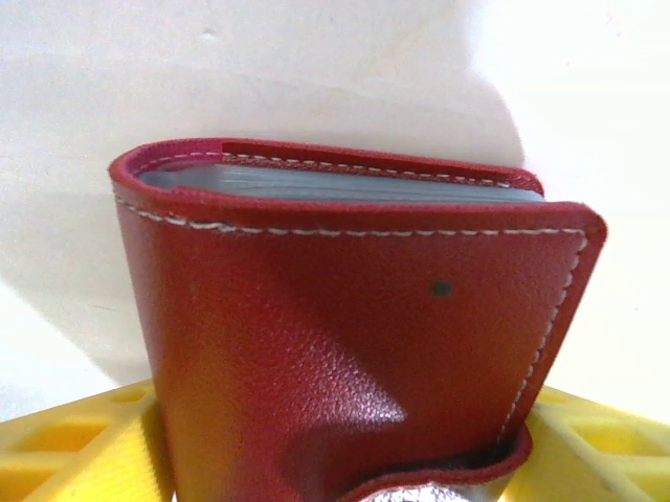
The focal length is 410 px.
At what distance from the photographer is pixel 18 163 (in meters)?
0.086

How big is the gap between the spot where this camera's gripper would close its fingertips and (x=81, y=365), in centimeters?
7.3

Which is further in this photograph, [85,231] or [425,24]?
[85,231]

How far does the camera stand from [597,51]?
6.4cm

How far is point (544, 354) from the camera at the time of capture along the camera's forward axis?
64 mm

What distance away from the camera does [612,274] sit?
0.081 meters

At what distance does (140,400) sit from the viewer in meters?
0.078

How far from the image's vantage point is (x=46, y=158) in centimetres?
8.5

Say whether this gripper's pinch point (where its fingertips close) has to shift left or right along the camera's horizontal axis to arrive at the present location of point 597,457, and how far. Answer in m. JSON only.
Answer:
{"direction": "right", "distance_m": 0.037}

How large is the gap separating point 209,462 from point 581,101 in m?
0.085

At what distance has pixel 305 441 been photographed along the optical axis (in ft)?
0.202

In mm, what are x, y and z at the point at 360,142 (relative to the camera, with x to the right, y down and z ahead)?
(5, -20, 75)

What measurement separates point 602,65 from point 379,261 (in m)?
0.051

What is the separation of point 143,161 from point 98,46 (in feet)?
0.088

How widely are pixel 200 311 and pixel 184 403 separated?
19 millimetres

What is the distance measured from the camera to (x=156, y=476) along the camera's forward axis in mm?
78

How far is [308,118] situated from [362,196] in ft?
0.074

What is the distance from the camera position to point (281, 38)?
0.069 m

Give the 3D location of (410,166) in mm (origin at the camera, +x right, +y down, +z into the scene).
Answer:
(14, -15, 73)

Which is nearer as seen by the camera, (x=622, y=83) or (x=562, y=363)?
(x=622, y=83)

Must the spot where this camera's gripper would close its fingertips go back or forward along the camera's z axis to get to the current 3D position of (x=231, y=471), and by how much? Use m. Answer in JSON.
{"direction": "back", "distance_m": 0.029}

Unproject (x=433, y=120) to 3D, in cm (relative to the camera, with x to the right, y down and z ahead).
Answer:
(1.8, -2.3, 7.2)

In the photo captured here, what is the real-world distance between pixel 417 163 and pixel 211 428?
0.055 meters

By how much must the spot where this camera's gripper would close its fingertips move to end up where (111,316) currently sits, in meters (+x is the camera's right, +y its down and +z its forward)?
(-0.057, -0.017, 0.009)
